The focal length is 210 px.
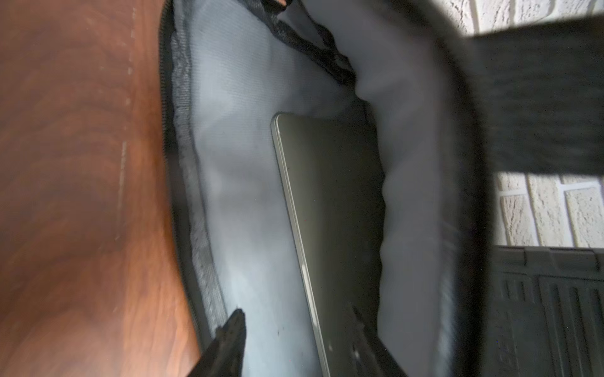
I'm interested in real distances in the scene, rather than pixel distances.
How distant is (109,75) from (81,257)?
0.314ft

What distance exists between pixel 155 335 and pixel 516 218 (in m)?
0.648

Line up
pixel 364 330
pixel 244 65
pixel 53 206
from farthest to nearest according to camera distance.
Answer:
pixel 244 65, pixel 53 206, pixel 364 330

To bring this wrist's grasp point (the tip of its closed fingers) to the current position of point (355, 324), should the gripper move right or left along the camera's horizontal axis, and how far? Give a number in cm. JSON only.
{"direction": "right", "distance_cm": 2.2}

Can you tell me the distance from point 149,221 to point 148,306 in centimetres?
4.6

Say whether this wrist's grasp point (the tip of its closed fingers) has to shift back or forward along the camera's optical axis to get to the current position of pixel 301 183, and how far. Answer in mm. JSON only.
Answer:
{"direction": "forward", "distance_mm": 75}

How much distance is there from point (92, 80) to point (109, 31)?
0.032 m

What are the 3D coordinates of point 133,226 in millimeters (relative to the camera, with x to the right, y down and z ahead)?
(-95, 19, 122)

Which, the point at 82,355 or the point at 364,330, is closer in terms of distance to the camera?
the point at 364,330

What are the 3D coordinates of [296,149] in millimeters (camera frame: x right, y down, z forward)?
(-2, -31, 167)

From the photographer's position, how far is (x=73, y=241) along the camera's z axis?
10.4cm

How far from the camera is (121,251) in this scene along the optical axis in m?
0.117

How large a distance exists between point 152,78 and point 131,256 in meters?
0.105

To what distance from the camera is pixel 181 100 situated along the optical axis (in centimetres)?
13.5

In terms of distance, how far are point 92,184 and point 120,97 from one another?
0.051 metres

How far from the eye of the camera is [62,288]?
0.329 ft

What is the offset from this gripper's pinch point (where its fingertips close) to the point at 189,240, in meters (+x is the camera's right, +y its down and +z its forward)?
(-0.071, -0.021, 0.042)

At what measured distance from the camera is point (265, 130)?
157 millimetres

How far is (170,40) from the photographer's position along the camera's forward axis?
0.438ft

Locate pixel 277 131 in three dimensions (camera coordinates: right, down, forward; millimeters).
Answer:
(-16, -42, 157)

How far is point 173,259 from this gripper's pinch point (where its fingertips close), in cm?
8.9

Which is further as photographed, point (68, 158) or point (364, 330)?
point (68, 158)

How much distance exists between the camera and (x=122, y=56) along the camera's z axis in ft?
0.418

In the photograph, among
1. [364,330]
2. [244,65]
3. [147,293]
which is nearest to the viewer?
[364,330]

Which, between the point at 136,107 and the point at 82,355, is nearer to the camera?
the point at 82,355

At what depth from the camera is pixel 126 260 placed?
0.385ft

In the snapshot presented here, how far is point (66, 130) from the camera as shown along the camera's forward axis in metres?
0.107
